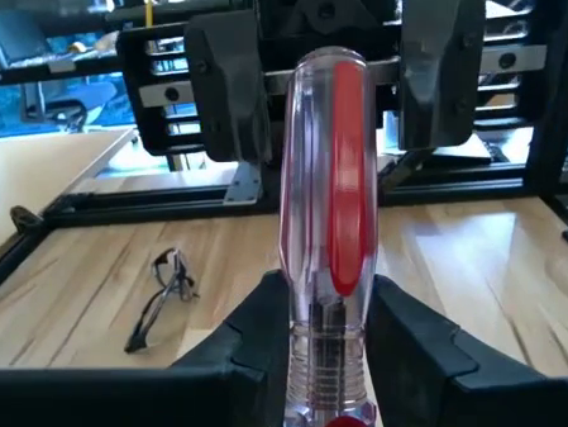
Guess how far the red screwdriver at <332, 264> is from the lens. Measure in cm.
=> approx. 8.9 cm
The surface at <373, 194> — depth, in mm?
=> approx. 95 mm
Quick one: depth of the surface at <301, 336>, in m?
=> approx. 0.092 m
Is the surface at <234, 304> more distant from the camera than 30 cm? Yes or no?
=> yes
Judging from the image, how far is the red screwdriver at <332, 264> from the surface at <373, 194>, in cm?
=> approx. 2.0 cm
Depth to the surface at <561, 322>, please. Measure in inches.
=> approx. 14.8 in
